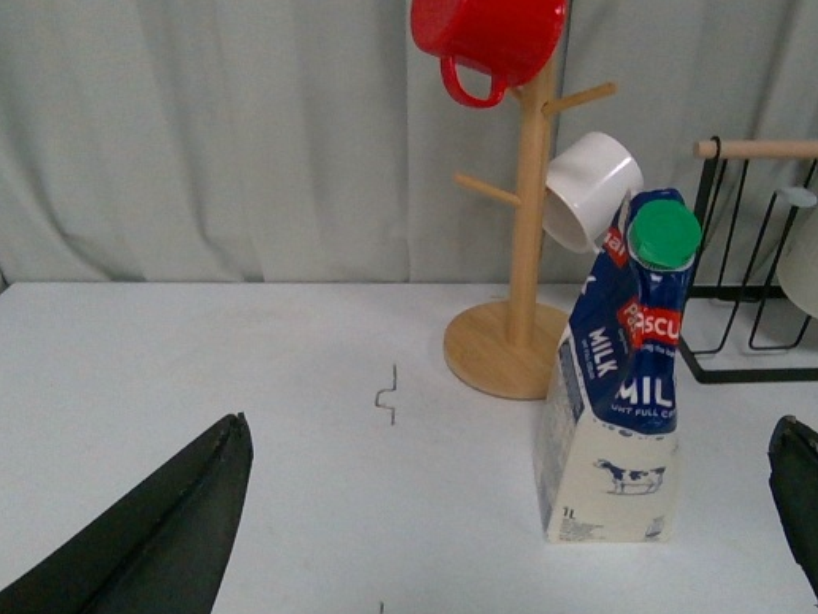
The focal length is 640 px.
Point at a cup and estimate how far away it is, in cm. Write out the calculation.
Location: (489, 8)
Opposite edges: (412, 3), (552, 50)
Apparent size = √((552 − 412)² + (50 − 3)²) = 148 px
Physical size ≈ 8.7 cm
Depth = focal length × physical size ÷ apparent size = 640 × 8.7 ÷ 148 = 37.6 cm
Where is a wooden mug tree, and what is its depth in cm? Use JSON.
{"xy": [501, 341], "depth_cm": 52.8}
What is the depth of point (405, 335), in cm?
55.9
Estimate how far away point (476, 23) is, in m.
0.347
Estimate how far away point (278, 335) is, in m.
0.559
